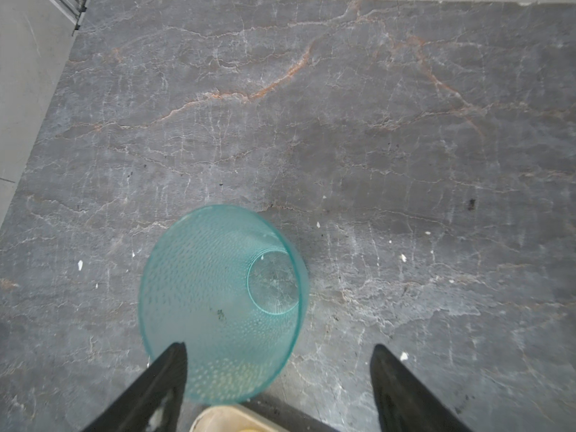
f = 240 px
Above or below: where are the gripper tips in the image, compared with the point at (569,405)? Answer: Above
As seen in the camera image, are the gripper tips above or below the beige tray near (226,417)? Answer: Above
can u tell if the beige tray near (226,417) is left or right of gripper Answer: Left
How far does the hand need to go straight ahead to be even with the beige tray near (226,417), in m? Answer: 0.048 m
